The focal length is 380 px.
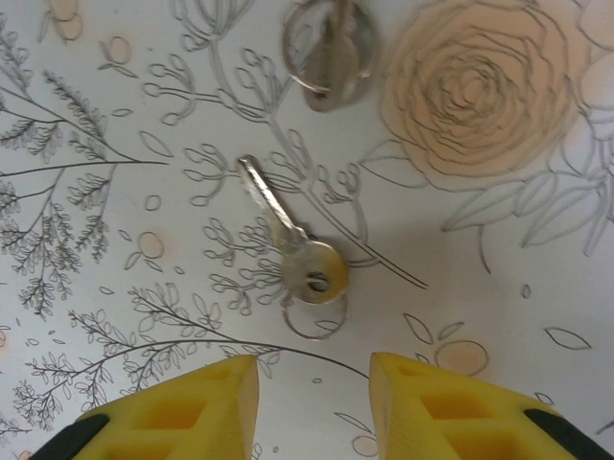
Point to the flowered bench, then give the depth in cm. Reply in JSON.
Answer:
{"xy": [499, 249], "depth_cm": 8.5}

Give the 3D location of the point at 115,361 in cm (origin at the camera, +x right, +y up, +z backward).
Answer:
(-7.1, -4.8, -13.5)

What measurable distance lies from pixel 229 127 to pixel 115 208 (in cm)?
4.7

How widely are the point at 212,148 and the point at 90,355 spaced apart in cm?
9.6

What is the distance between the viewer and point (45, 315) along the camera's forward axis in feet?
0.455

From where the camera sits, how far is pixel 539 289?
0.085 metres

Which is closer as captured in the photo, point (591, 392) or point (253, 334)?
point (591, 392)

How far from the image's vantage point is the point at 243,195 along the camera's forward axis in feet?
0.329

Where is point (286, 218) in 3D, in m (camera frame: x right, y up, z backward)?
(-0.006, 0.003, -0.099)

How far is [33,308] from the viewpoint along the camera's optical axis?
140 mm

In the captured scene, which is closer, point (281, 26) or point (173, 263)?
point (281, 26)

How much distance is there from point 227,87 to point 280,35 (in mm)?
18

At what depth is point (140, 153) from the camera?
0.106 m

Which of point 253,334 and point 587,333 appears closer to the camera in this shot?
point 587,333

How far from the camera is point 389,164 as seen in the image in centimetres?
8.7

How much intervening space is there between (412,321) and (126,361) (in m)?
0.102

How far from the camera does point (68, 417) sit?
0.503 ft

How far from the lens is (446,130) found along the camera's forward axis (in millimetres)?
81
